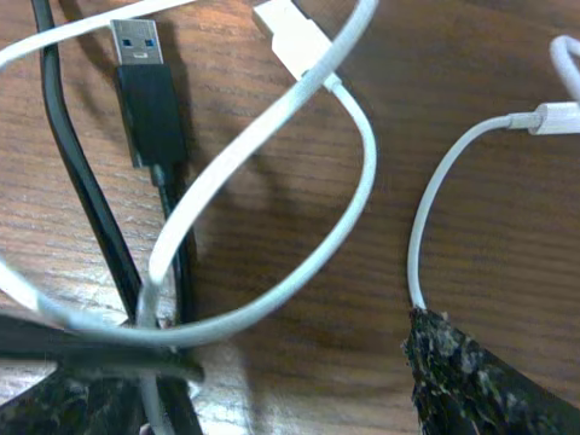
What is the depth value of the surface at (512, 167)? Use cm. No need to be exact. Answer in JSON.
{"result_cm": 12}
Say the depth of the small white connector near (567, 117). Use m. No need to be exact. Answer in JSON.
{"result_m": 0.12}
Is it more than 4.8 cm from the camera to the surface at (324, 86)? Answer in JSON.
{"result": true}
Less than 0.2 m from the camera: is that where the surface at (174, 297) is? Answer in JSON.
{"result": true}
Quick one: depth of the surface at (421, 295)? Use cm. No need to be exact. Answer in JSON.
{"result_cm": 12}
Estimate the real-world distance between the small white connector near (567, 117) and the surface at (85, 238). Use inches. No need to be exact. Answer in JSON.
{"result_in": 6}
